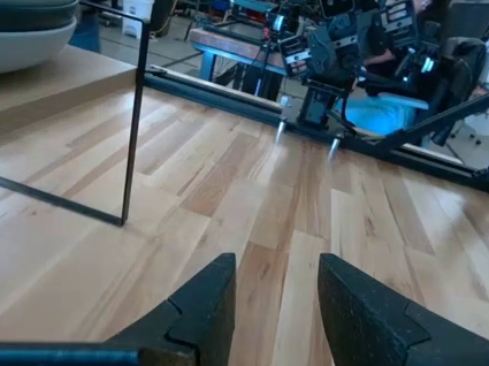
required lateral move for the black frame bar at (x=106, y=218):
Left
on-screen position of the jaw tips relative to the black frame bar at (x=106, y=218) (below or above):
Below
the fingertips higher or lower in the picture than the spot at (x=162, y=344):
Higher
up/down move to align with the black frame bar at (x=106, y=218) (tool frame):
Down: 7.5cm
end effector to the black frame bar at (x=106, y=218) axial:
22.8cm
